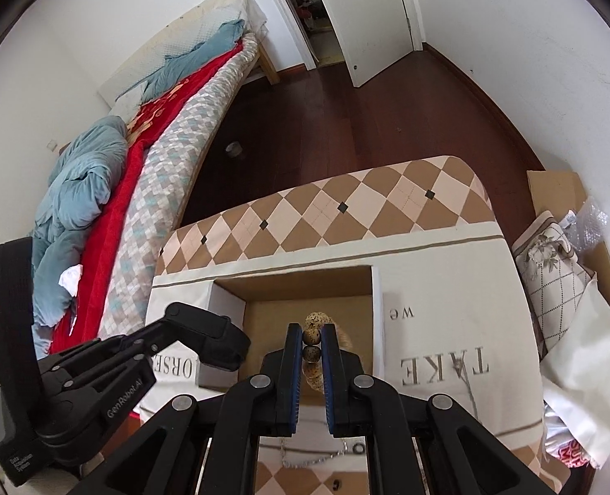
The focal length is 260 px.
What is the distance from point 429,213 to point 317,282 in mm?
171

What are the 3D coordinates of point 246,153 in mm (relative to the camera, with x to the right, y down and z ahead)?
(-329, -533, 1340)

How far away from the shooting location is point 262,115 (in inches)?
59.52

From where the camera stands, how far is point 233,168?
131.1 centimetres

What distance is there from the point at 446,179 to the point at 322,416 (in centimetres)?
34.1

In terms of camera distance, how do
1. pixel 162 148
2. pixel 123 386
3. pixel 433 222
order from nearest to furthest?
pixel 123 386 → pixel 433 222 → pixel 162 148

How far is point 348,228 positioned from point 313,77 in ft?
5.83

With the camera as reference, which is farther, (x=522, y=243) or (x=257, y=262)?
(x=522, y=243)

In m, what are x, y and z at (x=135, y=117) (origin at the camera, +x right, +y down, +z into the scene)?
(-1.219, -0.966, 1.363)

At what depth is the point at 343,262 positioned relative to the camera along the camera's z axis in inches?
12.09

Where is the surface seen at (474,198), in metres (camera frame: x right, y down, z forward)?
(0.223, -0.069, 0.280)

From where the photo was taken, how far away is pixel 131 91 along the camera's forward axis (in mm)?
1459

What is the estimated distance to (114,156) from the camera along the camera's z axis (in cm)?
65.0

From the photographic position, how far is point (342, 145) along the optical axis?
3.583 ft

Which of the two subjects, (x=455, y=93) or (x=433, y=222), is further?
(x=455, y=93)

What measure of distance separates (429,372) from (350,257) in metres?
0.16

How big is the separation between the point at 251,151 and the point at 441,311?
4.351ft

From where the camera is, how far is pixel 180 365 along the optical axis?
319mm

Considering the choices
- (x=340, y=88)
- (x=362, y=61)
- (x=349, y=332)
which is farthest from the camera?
(x=340, y=88)

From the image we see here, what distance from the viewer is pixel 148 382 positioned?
108mm

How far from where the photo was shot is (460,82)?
3.521 ft

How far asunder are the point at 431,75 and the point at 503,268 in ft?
5.13

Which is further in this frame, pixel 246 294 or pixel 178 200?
pixel 178 200
